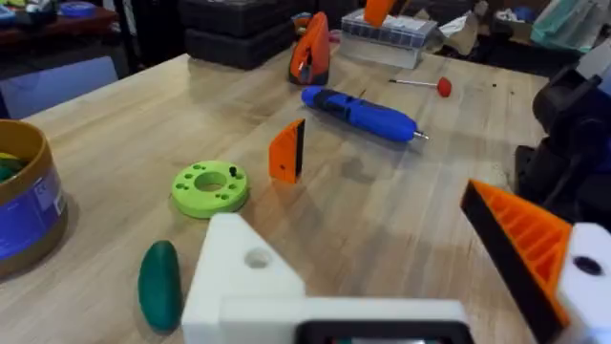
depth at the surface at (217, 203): 38.5cm
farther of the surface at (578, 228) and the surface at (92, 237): The surface at (92, 237)
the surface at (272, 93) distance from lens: 66.0cm
